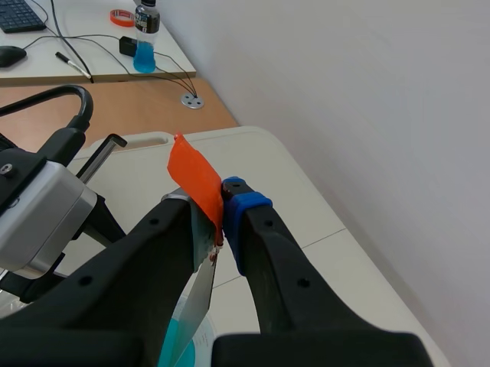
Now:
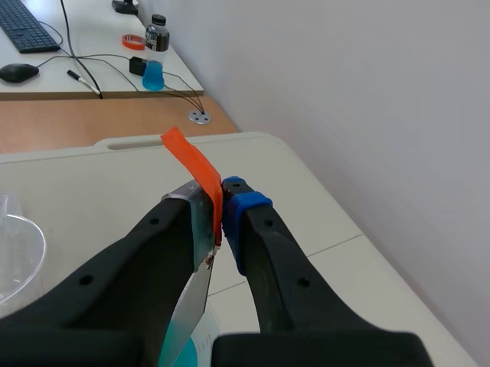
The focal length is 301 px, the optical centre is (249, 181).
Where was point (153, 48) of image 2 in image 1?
[143, 30]
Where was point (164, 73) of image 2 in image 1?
[156, 53]
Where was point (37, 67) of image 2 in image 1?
[24, 49]
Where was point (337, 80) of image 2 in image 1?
[328, 73]
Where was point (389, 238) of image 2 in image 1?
[372, 226]
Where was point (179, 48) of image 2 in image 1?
[170, 25]
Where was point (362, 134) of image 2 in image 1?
[351, 128]
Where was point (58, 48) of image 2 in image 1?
[44, 27]
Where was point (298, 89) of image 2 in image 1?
[290, 79]
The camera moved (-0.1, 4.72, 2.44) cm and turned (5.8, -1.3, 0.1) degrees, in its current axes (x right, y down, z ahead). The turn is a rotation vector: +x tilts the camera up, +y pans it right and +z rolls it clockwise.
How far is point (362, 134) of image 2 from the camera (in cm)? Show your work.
Match in image 1: (351, 128)
Lens distortion: small
Without the rotation = (351, 128) rotated by (-5.8, 1.3, -0.1) degrees = (357, 158)
Parallax in y = 158 - 134 = 24 px
Pixels from centre = 158 - 181 = -23 px
Depth = (focal length * move down - pixels from centre * move ahead) / parallax = (301 * 4.72 - (-23) * 2.44) / 24 = (1420.72 - (-56.12)) / 24 = 1476.84 / 24 = 61.5 cm
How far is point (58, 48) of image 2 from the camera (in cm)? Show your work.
Match in image 1: (44, 27)
Lens distortion: small
Without the rotation = (44, 27) rotated by (-5.8, 1.3, -0.1) degrees = (62, 66)
Parallax in y = 66 - 48 = 18 px
Pixels from centre = 66 - 181 = -115 px
Depth = (focal length * move down - pixels from centre * move ahead) / parallax = (301 * 4.72 - (-115) * 2.44) / 18 = (1420.72 - (-280.6)) / 18 = 1701.32 / 18 = 94.5 cm
